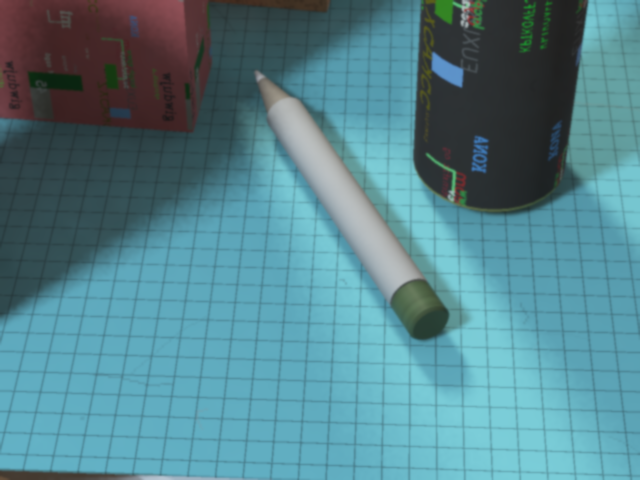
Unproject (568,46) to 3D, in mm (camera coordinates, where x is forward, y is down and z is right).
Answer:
(502, -61, 78)

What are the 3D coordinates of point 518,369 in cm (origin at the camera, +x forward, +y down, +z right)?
(49.5, 4.0, 6.1)

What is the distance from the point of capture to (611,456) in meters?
0.471

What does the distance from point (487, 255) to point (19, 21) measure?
17.9 centimetres

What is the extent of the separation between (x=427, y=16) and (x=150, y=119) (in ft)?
0.393

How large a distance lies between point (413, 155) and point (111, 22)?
11.3cm

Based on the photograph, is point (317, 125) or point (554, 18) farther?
point (317, 125)

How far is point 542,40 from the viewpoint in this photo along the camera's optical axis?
493 mm

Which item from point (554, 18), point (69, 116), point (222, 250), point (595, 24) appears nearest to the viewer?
point (554, 18)

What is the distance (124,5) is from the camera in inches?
21.24

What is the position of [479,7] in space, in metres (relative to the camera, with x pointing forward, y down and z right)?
(0.485, -0.070, 0.048)

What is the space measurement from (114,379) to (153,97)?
11.9 centimetres

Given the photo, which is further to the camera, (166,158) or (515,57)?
(166,158)

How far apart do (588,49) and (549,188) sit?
0.090m

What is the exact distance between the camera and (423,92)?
0.527 meters

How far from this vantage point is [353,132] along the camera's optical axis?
577 millimetres

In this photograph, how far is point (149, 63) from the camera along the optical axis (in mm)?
556

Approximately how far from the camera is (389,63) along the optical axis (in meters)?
0.605

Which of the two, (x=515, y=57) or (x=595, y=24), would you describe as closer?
(x=515, y=57)

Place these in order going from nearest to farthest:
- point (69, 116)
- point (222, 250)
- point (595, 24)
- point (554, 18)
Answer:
1. point (554, 18)
2. point (222, 250)
3. point (69, 116)
4. point (595, 24)

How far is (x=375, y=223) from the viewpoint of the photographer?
20.54 inches

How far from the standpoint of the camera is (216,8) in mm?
631

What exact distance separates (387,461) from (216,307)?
8.2 centimetres
